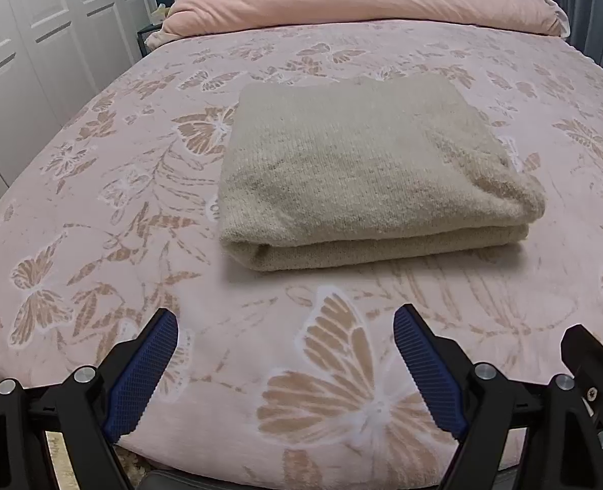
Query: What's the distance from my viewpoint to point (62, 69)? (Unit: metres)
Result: Looks like 0.914 metres.
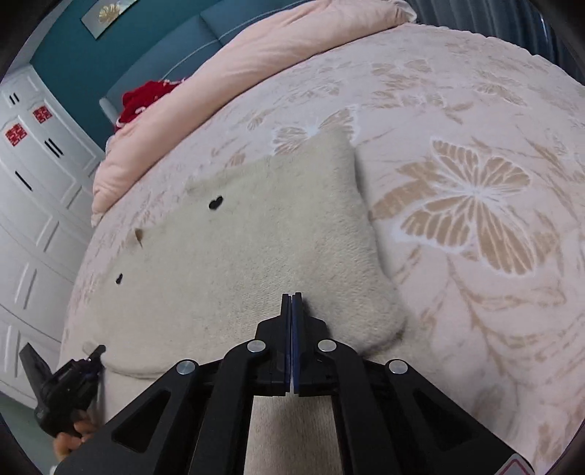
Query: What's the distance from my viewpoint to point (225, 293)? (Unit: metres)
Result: Looks like 0.158 metres.
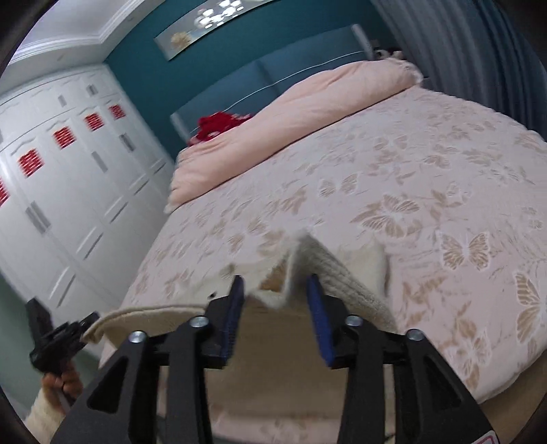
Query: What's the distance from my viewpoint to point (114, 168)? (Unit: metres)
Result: Looks like 1.406 metres.
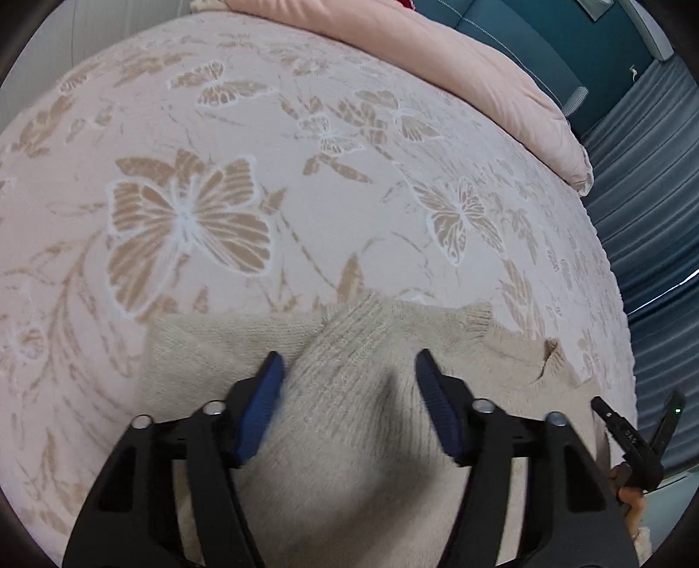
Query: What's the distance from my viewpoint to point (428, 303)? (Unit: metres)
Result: Looks like 0.201 metres.
